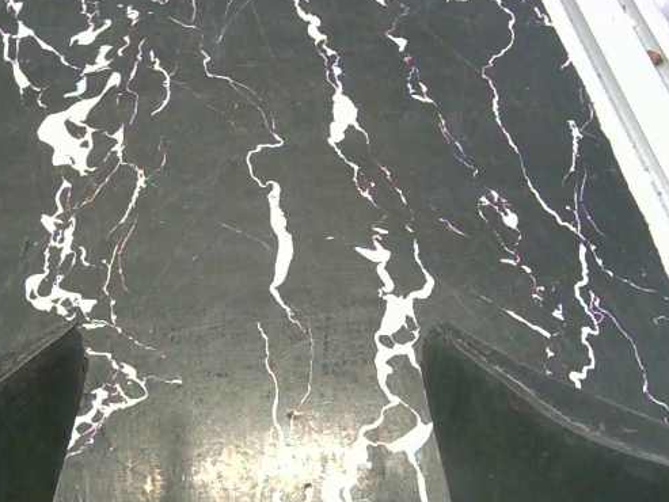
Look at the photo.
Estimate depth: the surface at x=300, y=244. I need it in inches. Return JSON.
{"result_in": 9}
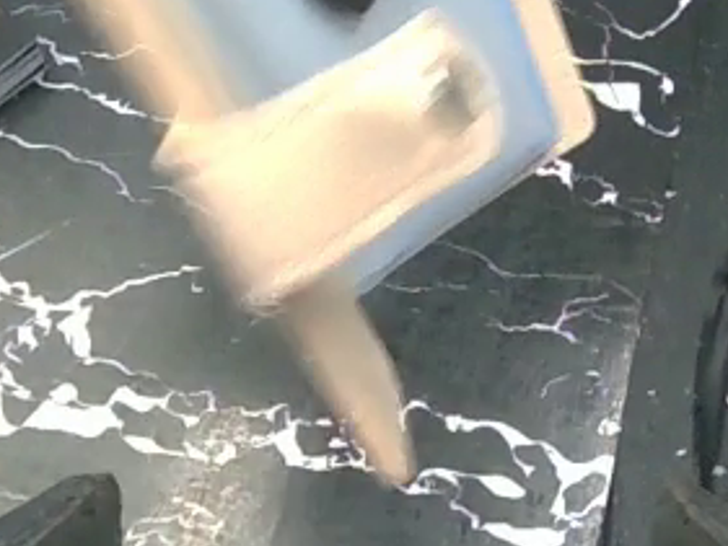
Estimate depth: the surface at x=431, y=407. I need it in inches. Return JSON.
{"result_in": 15}
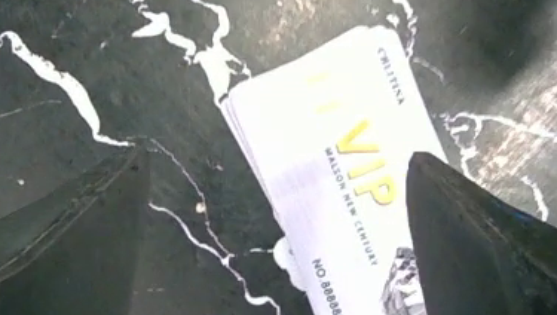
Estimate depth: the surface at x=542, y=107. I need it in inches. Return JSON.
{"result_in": 8}
